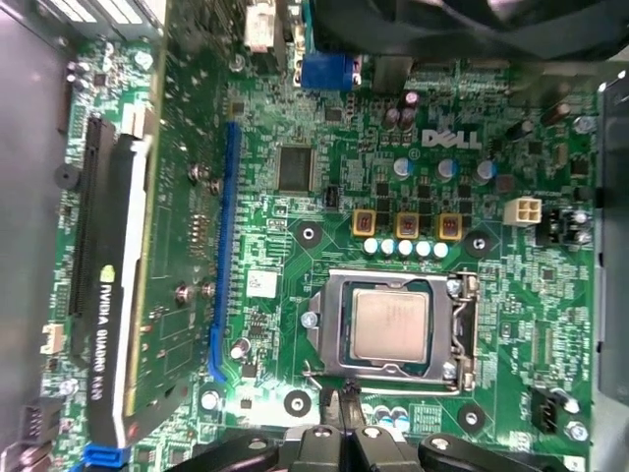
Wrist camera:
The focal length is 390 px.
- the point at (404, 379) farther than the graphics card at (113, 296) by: 5.9 cm
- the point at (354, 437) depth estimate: 10.7 cm
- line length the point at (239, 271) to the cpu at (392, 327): 7.2 cm
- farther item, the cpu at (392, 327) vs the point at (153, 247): the cpu at (392, 327)
